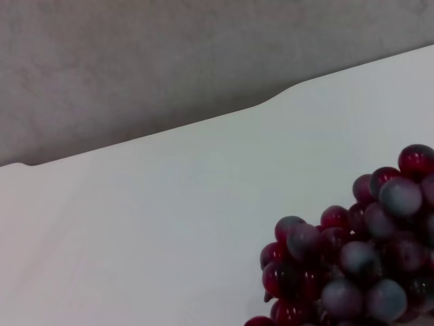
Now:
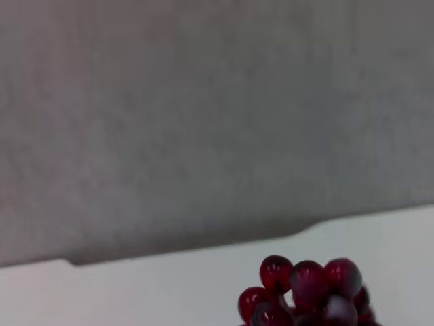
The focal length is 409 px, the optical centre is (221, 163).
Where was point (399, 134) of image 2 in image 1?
out of view
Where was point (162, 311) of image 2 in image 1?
[132, 189]
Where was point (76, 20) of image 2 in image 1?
out of view
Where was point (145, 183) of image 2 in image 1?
[93, 64]
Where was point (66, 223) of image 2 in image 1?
[12, 122]
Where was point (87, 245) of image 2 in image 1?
[41, 144]
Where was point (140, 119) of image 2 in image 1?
out of view
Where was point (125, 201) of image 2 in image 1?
[74, 88]
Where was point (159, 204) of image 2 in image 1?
[112, 87]
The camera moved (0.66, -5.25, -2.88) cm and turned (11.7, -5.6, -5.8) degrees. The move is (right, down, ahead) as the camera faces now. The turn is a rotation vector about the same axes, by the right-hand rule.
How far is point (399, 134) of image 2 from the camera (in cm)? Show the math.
Match in image 1: out of view, so can't triangulate
Depth by eye: about 44.0 cm
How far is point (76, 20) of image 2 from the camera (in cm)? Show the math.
Match in image 1: out of view, so can't triangulate
Depth by eye: about 46.2 cm
